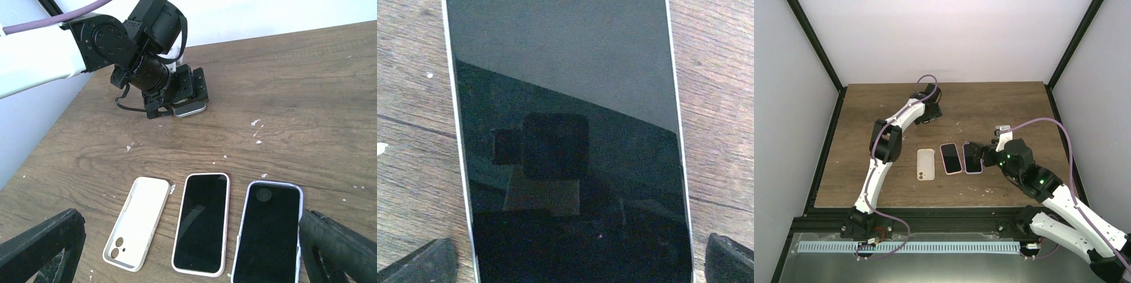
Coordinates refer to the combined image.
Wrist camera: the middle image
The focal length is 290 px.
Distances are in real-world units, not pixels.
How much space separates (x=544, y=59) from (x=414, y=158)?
5.4cm

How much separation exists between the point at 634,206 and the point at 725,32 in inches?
2.80

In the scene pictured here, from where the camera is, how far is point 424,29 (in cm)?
9.7

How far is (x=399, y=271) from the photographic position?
0.230 ft

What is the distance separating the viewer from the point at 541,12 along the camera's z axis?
0.299 ft

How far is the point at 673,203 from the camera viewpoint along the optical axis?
93mm

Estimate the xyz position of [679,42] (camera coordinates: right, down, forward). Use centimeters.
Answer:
(4.1, -3.5, 10.2)

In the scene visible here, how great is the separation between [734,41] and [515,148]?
0.287 ft

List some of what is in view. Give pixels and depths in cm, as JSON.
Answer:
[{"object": "phone", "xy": [568, 139], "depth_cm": 9.1}]

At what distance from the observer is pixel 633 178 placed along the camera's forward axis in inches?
3.64

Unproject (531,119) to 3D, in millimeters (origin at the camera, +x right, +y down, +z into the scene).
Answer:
(-10, -7, 90)

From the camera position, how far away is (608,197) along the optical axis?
9.2 cm

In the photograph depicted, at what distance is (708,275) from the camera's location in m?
0.090

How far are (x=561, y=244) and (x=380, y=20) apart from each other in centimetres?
9.2

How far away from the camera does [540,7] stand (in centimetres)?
9.1
